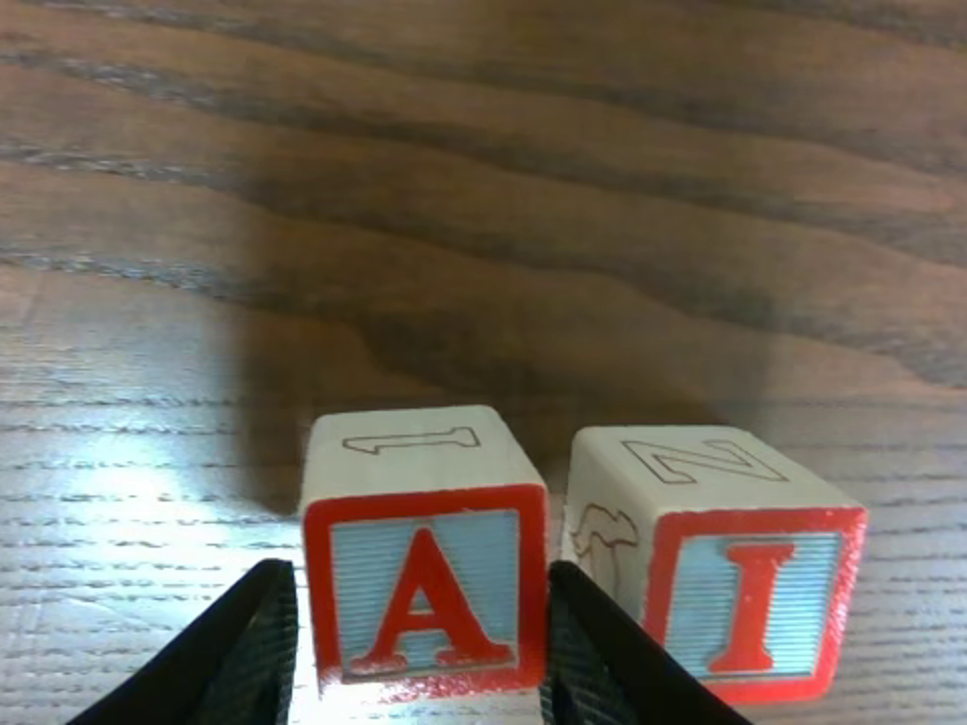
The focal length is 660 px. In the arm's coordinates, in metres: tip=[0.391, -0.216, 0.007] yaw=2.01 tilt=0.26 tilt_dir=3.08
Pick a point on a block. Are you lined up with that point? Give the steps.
Block: pixel (424, 585)
Going straight down, the gripper lands at: (405, 594)
Offset right in the picture: about 0.001 m
Offset up in the picture: about 0.009 m
Picture right, in the arm's axes = (cos(yaw), sin(yaw)) = (cos(2.01), sin(2.01)) = (-0.425, 0.905)
Picture up, in the arm's axes = (-sin(yaw), cos(yaw)) = (-0.905, -0.425)
Move = offset right * picture right + offset up * picture up = 0.001 * (-0.425, 0.905) + 0.009 * (-0.905, -0.425) = (-0.009, -0.003) m
Target = tip + move = (0.391, -0.216) + (-0.009, -0.003) = (0.382, -0.219) m
Length of the move = sqrt((-0.009)^2 + (-0.003)^2) = 0.009 m
Lined up (within 0.02 m)? 0.009 < 0.02, so yes
